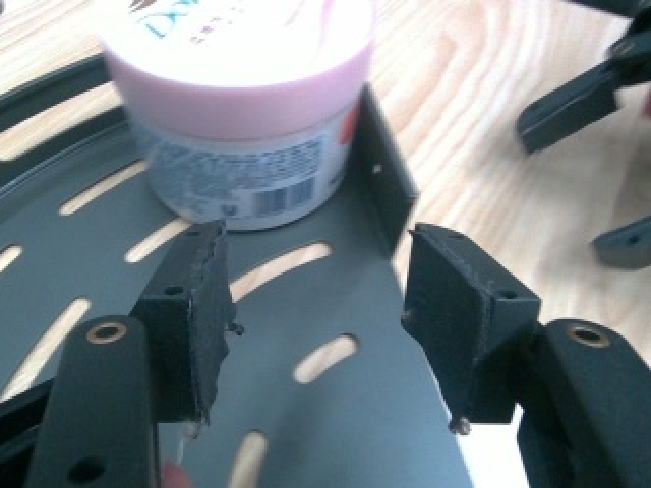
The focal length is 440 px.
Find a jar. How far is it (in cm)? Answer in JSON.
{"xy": [241, 112], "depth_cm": 13.1}
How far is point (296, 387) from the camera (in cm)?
14.8
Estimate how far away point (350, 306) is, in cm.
16.5
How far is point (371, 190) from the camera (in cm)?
18.6
